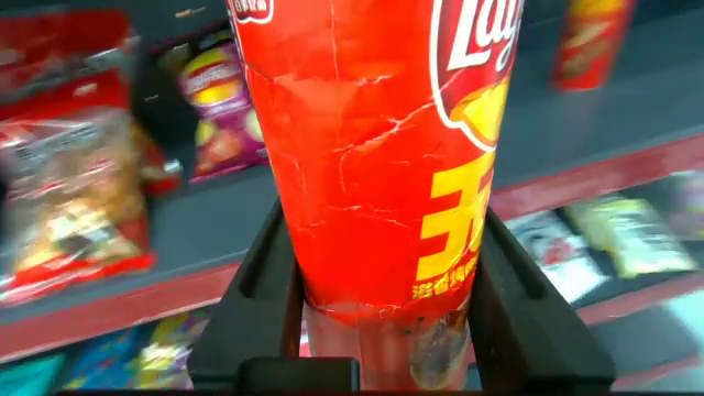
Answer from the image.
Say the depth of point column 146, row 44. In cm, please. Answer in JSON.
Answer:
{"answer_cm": 49.6}
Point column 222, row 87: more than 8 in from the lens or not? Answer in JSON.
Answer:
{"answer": true}
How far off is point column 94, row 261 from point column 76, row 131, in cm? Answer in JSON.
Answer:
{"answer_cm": 16.1}
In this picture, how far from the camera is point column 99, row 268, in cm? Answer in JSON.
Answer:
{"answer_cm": 38.0}
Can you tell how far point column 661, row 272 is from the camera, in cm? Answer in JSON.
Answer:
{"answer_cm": 73.1}
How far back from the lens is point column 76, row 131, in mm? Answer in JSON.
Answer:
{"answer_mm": 420}
